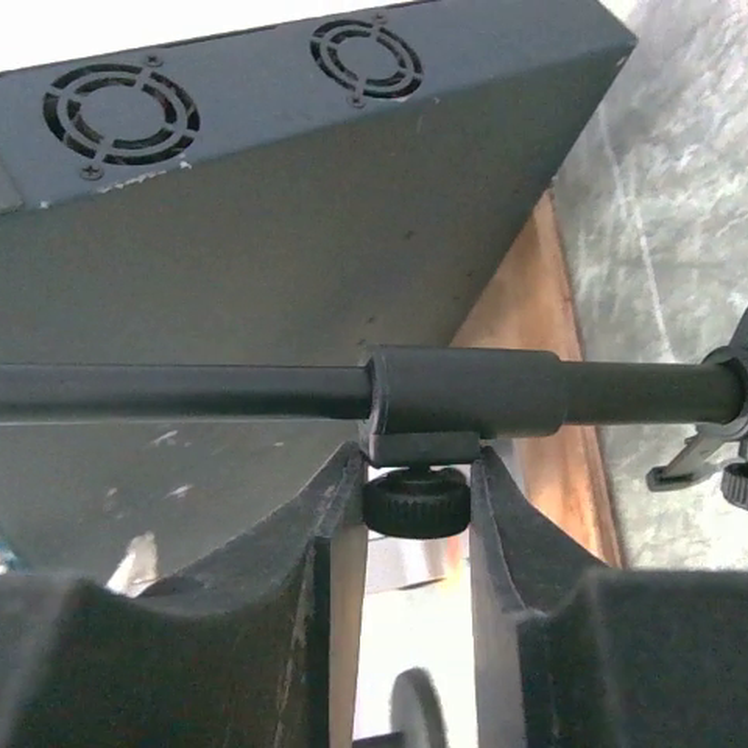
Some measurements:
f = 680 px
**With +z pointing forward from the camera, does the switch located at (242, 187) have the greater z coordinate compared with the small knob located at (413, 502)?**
Yes

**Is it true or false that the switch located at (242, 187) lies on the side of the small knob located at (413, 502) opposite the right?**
True

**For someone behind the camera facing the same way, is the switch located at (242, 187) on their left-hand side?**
Yes

